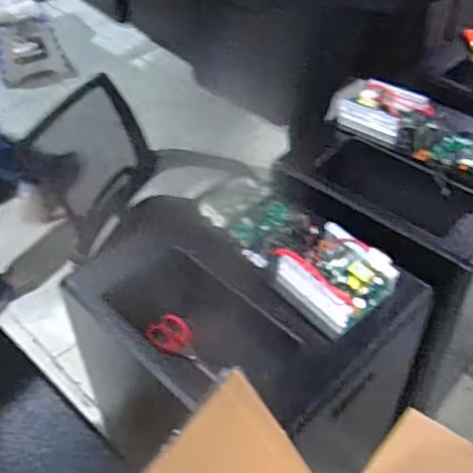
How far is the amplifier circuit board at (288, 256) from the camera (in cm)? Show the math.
Edge pixels: (224, 181), (371, 311)
True span ≈ 30.3 cm
Span in pixels = √((371 − 224)² + (311 − 181)²) = 196 px
Focal length ≈ 600 px
Distance from the camera = focal length × true span / span in pixels = 600 × 30.3 / 196 = 92.8 cm
